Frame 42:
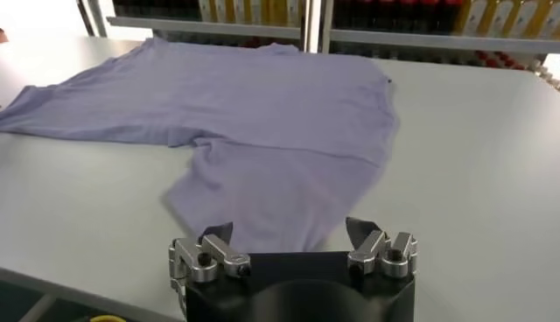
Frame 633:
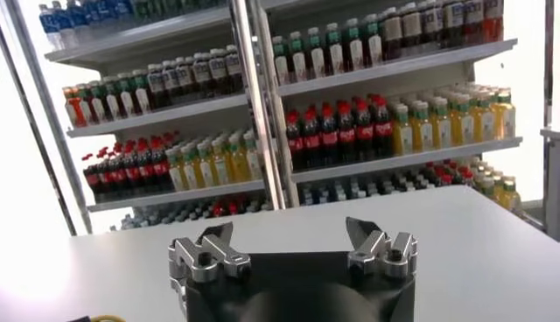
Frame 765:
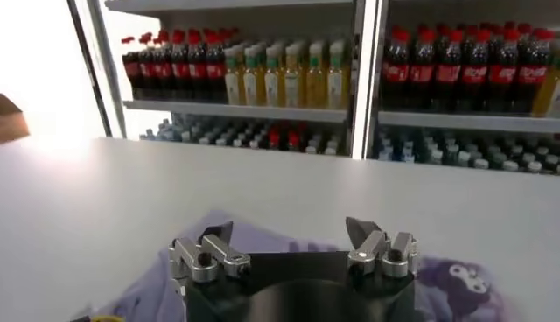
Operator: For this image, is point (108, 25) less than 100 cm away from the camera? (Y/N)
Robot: N
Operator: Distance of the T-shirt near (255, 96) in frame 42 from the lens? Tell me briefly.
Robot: The T-shirt near (255, 96) in frame 42 appears at a camera distance of 48.3 cm.
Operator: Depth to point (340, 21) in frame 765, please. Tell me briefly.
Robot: Relative to the camera, point (340, 21) in frame 765 sits at a depth of 114.5 cm.
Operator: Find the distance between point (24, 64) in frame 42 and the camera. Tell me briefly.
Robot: Looking through the camera, point (24, 64) in frame 42 is about 60.7 cm away.
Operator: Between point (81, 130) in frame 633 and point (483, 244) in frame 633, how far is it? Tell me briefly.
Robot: The 3D distance between point (483, 244) in frame 633 and point (81, 130) in frame 633 comes to 151.3 cm.
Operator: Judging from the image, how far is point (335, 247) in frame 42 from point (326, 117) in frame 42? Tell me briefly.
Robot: The 3D distance between point (335, 247) in frame 42 and point (326, 117) in frame 42 comes to 22.4 cm.
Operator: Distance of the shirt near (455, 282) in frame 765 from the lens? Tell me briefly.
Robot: In camera coordinates, the shirt near (455, 282) in frame 765 has a depth of 25.2 cm.
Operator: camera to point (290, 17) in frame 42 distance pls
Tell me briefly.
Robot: Point (290, 17) in frame 42 sits 109.9 cm from the camera.
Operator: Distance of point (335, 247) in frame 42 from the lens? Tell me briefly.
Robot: The distance between the lens and point (335, 247) in frame 42 is 25.6 cm.
